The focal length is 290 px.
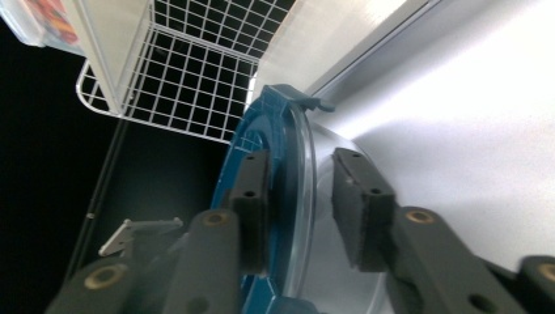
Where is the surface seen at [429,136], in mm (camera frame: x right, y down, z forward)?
(70, -9, 130)

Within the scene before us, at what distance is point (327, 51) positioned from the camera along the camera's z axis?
222 mm

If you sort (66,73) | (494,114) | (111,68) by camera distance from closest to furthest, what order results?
(494,114) < (111,68) < (66,73)

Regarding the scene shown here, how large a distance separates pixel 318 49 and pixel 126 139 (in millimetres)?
1191

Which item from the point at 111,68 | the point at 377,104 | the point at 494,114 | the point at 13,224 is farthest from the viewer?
the point at 13,224

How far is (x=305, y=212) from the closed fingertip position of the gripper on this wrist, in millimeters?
27

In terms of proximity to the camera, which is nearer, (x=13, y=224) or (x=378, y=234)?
(x=378, y=234)

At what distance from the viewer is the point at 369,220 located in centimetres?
6.9

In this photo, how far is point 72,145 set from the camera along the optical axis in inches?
45.43

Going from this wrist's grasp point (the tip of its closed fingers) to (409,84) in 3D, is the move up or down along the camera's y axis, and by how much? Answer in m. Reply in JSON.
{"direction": "up", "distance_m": 0.045}

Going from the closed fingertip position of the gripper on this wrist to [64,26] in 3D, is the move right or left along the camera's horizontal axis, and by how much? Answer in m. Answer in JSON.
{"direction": "left", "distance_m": 0.193}

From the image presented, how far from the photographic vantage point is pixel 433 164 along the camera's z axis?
124 mm

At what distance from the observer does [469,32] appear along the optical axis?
0.403ft

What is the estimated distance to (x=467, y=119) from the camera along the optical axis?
11.4 centimetres

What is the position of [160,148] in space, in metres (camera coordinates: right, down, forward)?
(-0.512, -0.035, 1.247)

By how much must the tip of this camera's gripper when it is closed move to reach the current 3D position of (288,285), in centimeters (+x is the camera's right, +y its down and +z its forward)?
(-0.5, 3.3, -2.7)

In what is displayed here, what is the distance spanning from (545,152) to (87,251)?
1.342m

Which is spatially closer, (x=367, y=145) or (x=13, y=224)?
(x=367, y=145)

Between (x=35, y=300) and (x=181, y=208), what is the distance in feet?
1.897

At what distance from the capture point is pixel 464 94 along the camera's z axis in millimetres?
118

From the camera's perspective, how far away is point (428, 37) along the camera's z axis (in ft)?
0.473

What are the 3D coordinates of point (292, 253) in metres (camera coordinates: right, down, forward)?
(0.005, 0.029, 0.086)

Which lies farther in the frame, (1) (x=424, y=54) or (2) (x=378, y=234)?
(1) (x=424, y=54)

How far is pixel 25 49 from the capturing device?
3.793 ft

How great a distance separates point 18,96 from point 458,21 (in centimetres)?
149.9

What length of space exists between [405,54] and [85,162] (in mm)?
1318

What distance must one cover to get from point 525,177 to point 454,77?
0.175ft
